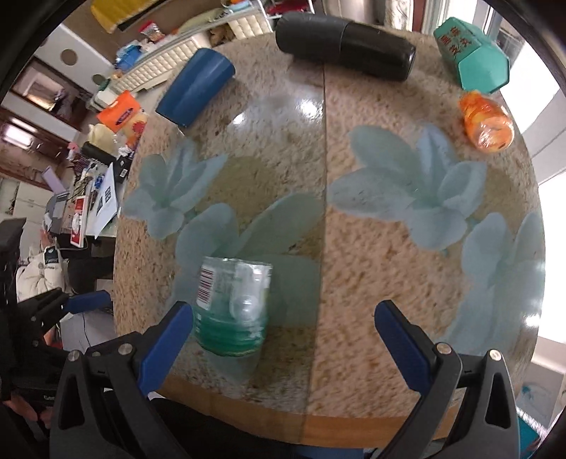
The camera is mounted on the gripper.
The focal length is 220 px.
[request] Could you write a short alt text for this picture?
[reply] A robot gripper hovers over a speckled table with a green-and-clear container and several other objects on it.
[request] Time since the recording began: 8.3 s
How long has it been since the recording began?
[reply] It has been 8.3 seconds since the recording began.
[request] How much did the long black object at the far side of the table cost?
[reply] I can't tell its price from the photo.
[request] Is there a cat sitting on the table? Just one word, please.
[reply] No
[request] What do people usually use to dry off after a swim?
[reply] A towel
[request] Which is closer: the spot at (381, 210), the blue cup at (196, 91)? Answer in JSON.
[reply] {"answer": "spot at (381, 210)"}
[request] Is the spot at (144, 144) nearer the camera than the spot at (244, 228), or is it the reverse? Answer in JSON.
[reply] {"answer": "spot at (244, 228)"}
